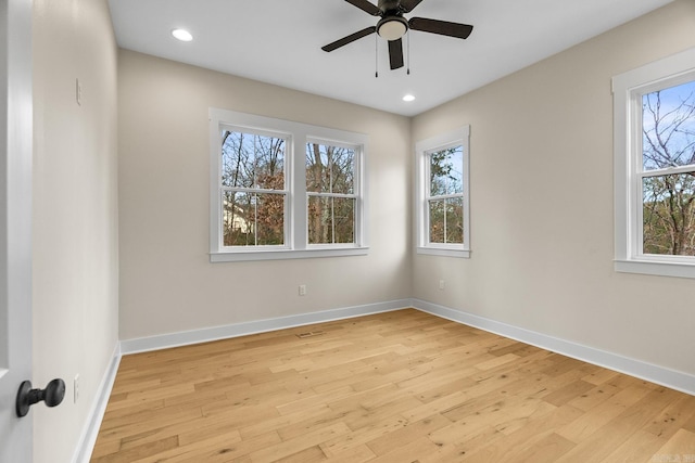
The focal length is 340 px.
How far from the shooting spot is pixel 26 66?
0.66 meters

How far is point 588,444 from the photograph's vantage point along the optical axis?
1818mm

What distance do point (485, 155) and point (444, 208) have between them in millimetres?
907

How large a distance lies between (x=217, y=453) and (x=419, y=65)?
3.53 meters

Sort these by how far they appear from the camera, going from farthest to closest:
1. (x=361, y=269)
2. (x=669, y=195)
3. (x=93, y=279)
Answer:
(x=361, y=269), (x=669, y=195), (x=93, y=279)

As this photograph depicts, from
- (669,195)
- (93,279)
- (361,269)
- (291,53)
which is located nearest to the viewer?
(93,279)

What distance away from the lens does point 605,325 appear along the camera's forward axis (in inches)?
111

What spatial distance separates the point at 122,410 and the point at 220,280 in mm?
1515

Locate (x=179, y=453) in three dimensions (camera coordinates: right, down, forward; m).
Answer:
(-0.86, 1.14, 1.73)

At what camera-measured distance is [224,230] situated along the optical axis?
363 centimetres

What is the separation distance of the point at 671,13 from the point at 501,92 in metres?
1.38

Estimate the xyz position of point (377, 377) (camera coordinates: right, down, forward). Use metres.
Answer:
(0.23, 1.13, 2.61)

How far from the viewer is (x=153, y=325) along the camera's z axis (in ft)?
10.5

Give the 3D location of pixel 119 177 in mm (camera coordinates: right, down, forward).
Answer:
(-2042, -487, 3039)

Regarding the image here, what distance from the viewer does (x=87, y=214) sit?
1859 millimetres

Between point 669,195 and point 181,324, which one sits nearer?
point 669,195

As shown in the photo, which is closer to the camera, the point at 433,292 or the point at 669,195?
the point at 669,195

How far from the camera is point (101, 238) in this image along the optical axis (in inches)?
88.9

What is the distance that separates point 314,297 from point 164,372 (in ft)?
5.81

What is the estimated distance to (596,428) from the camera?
1.95m

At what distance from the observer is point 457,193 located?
14.0 ft

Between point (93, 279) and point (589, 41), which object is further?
point (589, 41)

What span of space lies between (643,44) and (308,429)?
3.64 m
